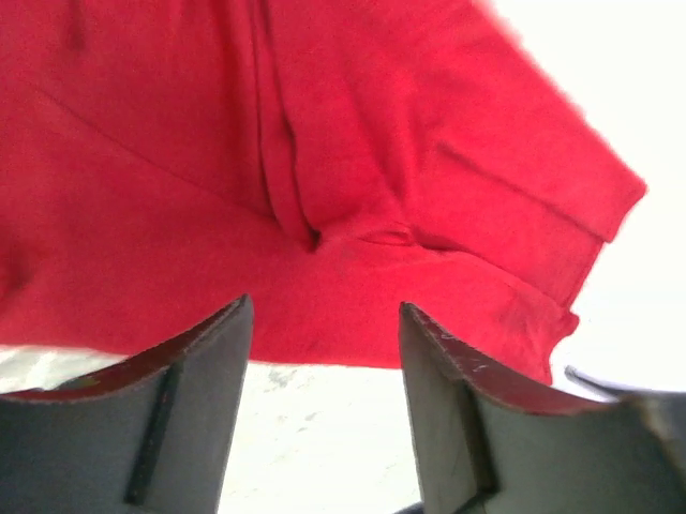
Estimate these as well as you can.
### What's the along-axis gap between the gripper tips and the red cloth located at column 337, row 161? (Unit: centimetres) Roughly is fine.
12

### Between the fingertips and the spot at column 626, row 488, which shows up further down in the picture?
the spot at column 626, row 488

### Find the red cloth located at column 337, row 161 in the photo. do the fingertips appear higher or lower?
lower

